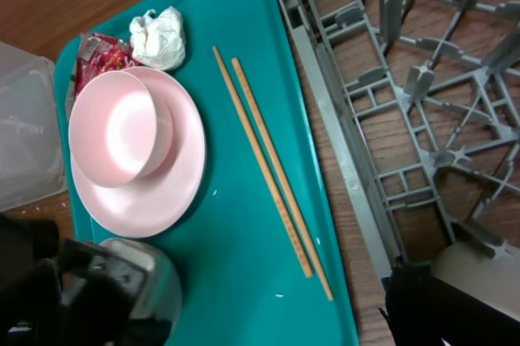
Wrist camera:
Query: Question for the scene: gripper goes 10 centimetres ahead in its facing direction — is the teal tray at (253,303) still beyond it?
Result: yep
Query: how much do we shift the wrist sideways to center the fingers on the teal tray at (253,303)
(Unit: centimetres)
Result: right 3.0
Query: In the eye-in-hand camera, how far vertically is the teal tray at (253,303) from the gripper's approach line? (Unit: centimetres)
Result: down 19.7
